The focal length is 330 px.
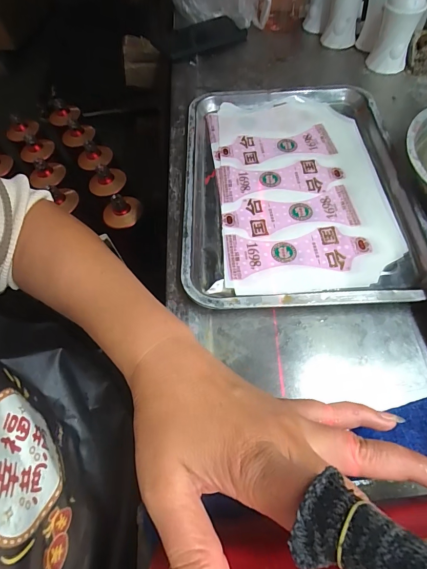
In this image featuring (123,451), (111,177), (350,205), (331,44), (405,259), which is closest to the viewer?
(123,451)

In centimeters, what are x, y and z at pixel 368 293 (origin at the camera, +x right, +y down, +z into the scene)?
(14.3, 0.8, 30.6)

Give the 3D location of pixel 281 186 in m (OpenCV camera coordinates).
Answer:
(0.084, -0.122, 0.405)

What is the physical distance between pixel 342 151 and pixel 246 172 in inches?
5.09

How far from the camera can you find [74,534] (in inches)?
9.99

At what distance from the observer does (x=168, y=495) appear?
0.502 ft

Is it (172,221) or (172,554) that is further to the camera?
(172,221)

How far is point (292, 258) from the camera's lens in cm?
34.9

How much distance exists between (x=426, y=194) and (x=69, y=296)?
36.4 cm

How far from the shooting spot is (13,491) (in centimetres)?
20.7

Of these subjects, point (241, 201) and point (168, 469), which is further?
point (241, 201)

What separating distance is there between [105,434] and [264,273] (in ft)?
0.69

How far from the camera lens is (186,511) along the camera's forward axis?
151 millimetres

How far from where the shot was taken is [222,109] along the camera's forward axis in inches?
18.86

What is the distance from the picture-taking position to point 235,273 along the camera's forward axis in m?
0.34

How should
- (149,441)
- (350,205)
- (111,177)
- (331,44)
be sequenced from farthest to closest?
1. (111,177)
2. (331,44)
3. (350,205)
4. (149,441)

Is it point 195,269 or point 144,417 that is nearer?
point 144,417

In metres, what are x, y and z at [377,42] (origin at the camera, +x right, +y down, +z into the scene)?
(0.259, -0.383, 0.505)

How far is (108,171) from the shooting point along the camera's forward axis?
713 mm

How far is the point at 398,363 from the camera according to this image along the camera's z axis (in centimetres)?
29.7

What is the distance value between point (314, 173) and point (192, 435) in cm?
35.1

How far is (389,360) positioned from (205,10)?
717 mm

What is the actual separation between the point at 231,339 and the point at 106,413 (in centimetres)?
13.3
